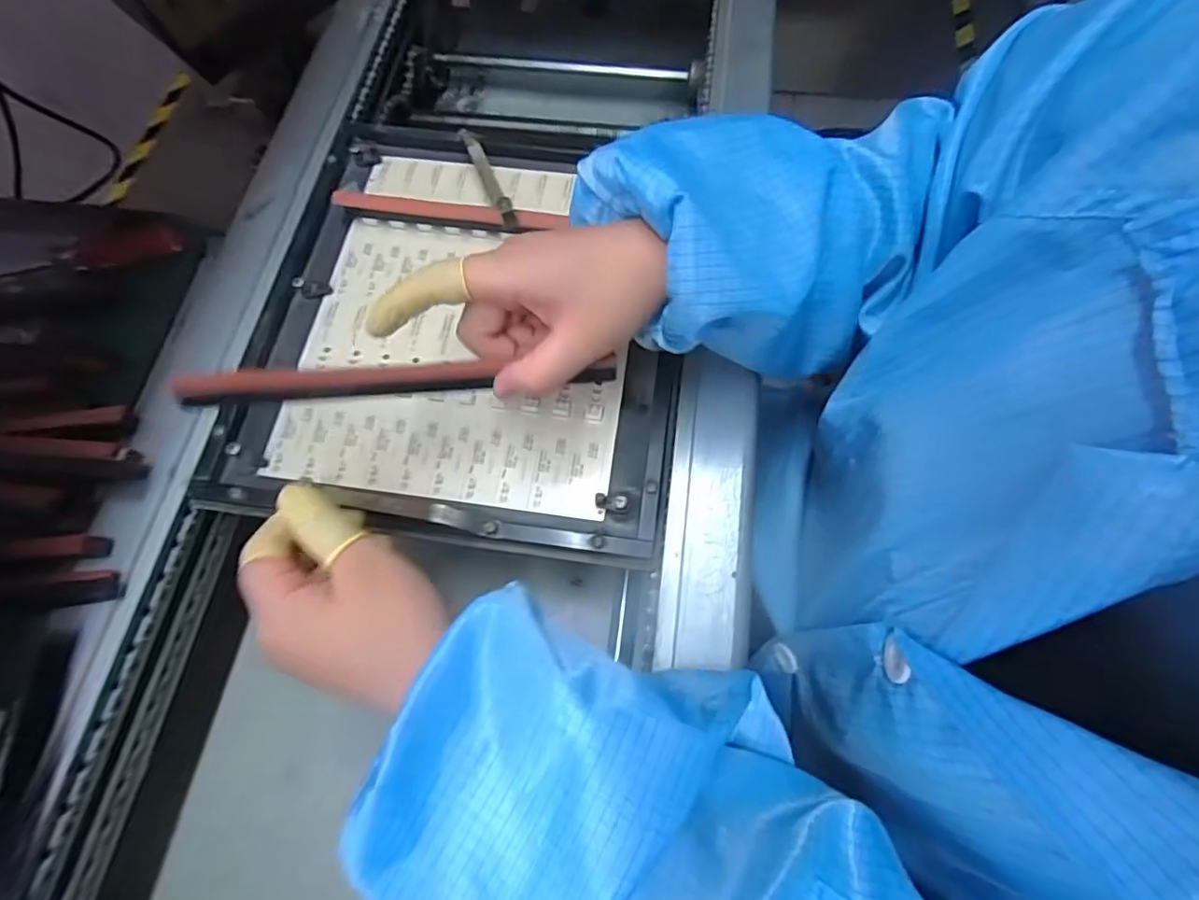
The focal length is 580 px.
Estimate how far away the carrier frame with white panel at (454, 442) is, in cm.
38.0
